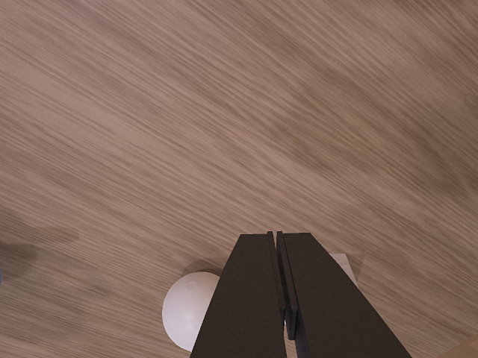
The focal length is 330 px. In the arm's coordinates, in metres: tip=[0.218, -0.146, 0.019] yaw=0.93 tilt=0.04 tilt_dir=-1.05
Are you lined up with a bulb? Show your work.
Bulb: at (187, 307)
Spot straight below the gripper: (259, 138)
Offset right in the picture ≈ -0.038 m
Offset up in the picture ≈ -0.079 m
Picture right, in the arm's axes = (cos(yaw), sin(yaw)) = (cos(0.93), sin(0.93)) = (0.598, 0.802)
Picture up, in the arm's axes = (-sin(yaw), cos(yaw)) = (-0.802, 0.598)
Move = offset right · picture right + offset up · picture up = -0.038 · (0.598, 0.802) + (-0.079) · (-0.802, 0.598) = (0.041, -0.078) m
Target = tip + move = (0.218, -0.146) + (0.041, -0.078) = (0.259, -0.224) m
Distance to move = √(0.041² + (-0.078)²) = 0.088 m
Lined up (within 0.02 m)? 0.088 ≥ 0.02, so no
